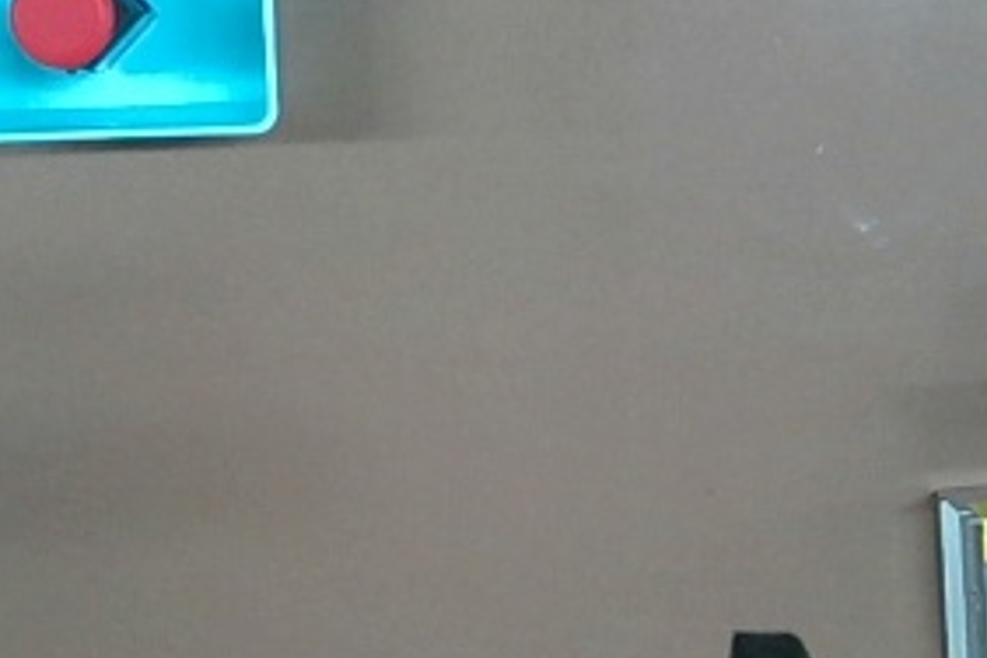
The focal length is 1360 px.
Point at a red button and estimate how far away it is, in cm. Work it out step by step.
Pixel: (57, 12)
Opposite edges: (12, 17), (117, 17)
Apparent size = 117 - 12 = 105 px
True size: about 3.9 cm
Distance from the camera = focal length * true size / apparent size = 1360 * 3.9 / 105 = 50.5 cm
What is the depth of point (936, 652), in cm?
60.8
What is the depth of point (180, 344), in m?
0.594
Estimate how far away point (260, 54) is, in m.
0.585
